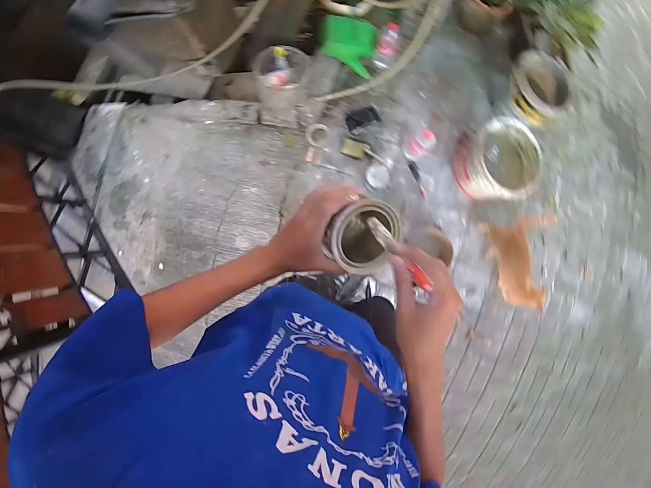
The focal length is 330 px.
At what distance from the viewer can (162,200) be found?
1450 millimetres

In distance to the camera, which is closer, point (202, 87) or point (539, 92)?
point (539, 92)

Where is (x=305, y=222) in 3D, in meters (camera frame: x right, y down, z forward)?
(-0.025, -0.027, 0.419)

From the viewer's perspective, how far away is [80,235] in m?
1.235

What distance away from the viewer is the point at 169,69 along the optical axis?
1.480 m

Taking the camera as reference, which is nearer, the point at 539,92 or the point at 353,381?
the point at 353,381

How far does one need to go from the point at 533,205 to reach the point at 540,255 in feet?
0.914

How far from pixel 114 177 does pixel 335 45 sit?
1.265m

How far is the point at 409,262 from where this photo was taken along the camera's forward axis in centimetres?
33.9

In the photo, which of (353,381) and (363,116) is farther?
(363,116)

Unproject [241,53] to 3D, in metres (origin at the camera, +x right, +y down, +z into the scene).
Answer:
(-0.446, -1.032, 1.527)

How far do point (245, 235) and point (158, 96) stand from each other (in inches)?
36.40

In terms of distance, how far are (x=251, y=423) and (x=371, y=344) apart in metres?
0.373

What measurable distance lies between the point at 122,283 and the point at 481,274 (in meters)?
1.700

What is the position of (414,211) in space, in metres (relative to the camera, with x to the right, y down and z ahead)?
(0.430, -0.156, 1.538)

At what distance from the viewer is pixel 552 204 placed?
1543 mm

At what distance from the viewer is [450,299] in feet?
1.032

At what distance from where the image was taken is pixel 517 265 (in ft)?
4.029

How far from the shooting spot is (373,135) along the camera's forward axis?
1.527 metres

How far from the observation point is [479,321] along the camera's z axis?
155.0 centimetres

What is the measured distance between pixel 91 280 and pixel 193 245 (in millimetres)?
551

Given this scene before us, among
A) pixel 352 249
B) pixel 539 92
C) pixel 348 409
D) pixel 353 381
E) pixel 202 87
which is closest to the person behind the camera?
pixel 348 409

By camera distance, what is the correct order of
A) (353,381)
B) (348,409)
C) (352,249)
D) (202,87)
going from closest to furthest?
(348,409)
(353,381)
(352,249)
(202,87)
